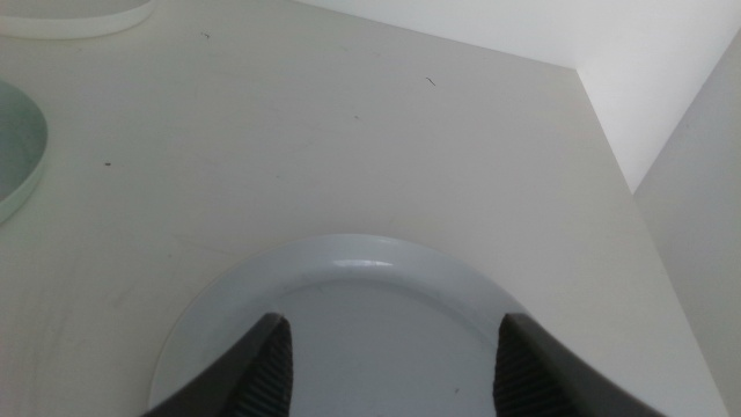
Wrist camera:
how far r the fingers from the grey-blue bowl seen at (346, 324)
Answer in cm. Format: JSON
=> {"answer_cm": 15.0}
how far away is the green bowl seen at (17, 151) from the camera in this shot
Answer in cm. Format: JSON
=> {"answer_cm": 32.0}
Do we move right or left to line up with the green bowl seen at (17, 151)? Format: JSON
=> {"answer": "left"}
